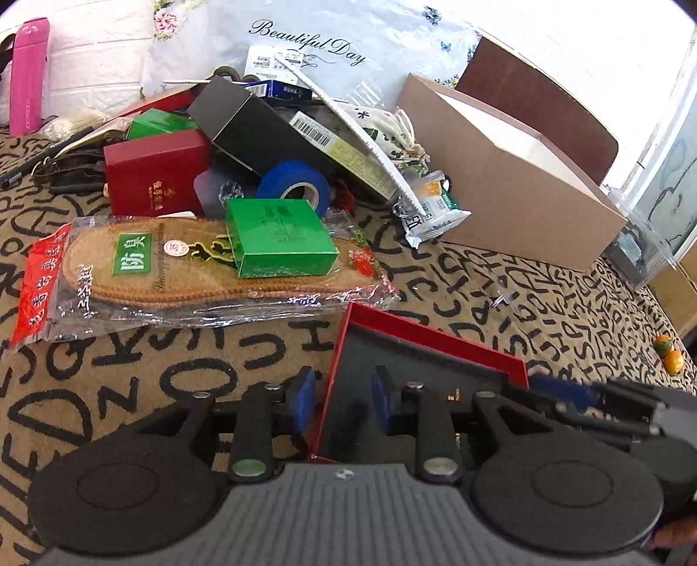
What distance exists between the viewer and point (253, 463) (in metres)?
0.061

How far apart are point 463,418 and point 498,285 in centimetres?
24.5

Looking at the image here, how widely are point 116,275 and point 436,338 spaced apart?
7.75 inches

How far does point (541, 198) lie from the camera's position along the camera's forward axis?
288 mm

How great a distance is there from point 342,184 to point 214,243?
0.497 feet

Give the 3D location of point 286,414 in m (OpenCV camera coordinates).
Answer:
(-0.017, 0.036, 0.092)

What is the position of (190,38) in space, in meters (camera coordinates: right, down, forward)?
(-0.219, -0.368, 0.316)

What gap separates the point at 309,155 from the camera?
0.793ft

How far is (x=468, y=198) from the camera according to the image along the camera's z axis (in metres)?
0.286

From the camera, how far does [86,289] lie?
5.33 inches

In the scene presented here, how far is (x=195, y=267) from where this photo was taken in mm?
178

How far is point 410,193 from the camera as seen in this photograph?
0.803 ft

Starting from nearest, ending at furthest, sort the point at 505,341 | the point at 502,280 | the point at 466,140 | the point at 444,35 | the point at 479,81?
the point at 505,341
the point at 466,140
the point at 502,280
the point at 444,35
the point at 479,81

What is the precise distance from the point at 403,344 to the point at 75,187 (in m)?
0.316

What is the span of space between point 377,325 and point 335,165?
0.166 m

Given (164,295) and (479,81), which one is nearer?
(164,295)

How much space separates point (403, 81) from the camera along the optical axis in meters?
0.418

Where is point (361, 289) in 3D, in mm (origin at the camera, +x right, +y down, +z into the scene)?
(13, -4, 222)

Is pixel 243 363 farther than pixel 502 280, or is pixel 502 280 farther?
pixel 502 280

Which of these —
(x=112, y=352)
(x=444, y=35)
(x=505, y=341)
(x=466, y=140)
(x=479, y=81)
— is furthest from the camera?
(x=479, y=81)

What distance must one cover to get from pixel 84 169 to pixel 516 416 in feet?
1.169

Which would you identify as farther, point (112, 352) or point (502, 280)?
point (502, 280)

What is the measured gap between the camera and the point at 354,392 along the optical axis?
0.557 feet
